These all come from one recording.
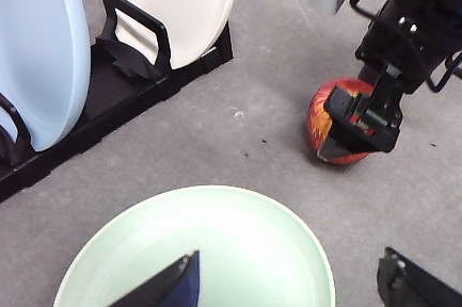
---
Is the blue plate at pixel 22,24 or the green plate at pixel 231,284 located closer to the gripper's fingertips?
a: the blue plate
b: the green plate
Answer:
b
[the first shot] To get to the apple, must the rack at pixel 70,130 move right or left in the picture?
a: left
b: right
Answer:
b
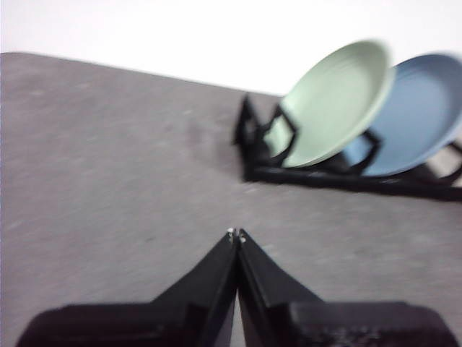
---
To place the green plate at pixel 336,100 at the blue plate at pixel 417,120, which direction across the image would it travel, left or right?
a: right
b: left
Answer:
a
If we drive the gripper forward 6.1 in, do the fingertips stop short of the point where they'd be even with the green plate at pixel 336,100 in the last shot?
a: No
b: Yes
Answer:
b
